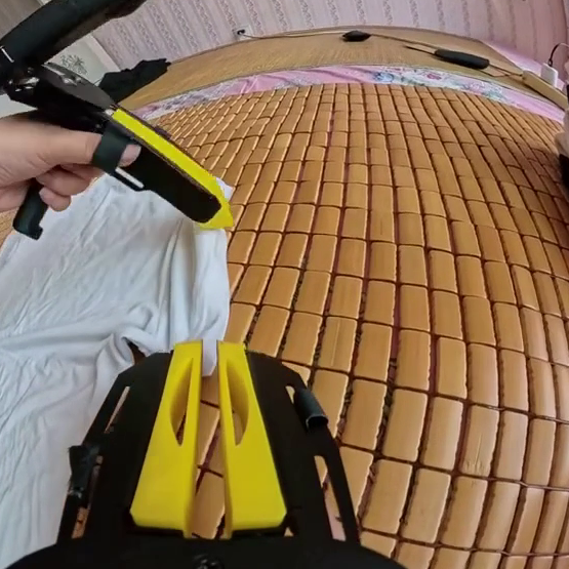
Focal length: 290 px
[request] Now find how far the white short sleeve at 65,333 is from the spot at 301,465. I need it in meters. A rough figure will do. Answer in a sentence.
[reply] Taking depth into account, the spot at 301,465 and the white short sleeve at 65,333 are 0.28 m apart.
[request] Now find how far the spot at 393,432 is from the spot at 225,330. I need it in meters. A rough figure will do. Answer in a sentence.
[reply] Taking depth into account, the spot at 225,330 and the spot at 393,432 are 0.13 m apart.
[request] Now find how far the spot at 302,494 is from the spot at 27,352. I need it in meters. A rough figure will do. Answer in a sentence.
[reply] Taking depth into account, the spot at 27,352 and the spot at 302,494 are 0.34 m apart.
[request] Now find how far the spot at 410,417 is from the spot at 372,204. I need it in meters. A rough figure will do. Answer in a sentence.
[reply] Taking depth into account, the spot at 372,204 and the spot at 410,417 are 0.19 m apart.
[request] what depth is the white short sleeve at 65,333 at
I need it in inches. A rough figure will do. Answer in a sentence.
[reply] The camera is separated from the white short sleeve at 65,333 by 9 in.
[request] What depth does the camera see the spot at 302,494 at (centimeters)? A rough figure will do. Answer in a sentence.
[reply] In camera coordinates, the spot at 302,494 has a depth of 6 cm.
